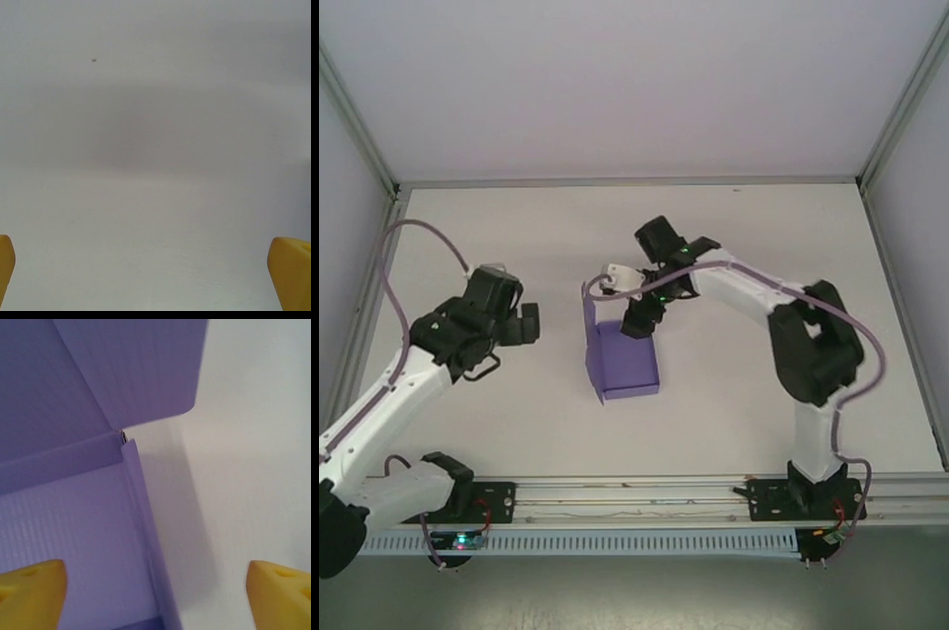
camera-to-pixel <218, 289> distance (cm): 23
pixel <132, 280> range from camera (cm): 23
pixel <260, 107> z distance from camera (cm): 28
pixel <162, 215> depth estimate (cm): 25
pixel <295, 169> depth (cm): 27
